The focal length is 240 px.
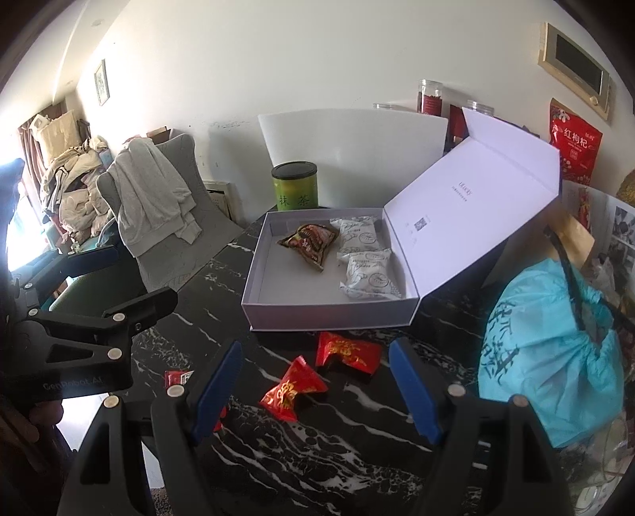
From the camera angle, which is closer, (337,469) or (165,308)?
(165,308)

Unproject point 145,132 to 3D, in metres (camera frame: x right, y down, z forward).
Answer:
(-1.021, -0.854, 1.014)

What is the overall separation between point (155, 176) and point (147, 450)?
888mm

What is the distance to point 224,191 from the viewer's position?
0.995m

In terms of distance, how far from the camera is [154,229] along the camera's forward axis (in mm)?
767

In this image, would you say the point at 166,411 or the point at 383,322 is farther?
the point at 383,322

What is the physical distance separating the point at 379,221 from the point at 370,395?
0.316 meters

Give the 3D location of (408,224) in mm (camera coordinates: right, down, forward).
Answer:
(146, -79, 357)

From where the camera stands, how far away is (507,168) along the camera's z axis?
23.1cm

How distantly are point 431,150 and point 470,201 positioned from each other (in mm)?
144

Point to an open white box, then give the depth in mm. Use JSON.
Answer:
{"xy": [333, 318], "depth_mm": 306}

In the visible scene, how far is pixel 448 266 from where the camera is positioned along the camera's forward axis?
0.263 metres

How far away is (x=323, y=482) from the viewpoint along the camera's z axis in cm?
18.5

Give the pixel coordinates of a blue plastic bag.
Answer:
(556,357)

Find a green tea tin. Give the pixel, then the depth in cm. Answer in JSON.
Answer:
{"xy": [295, 185], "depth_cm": 41.5}

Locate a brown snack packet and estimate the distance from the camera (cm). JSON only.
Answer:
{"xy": [310, 242], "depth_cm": 39.6}

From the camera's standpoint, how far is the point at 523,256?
282 millimetres

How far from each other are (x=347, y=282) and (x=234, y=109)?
2.555 feet

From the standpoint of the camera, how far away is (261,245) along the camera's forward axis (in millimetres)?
393

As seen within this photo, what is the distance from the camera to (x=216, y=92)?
2.209 ft
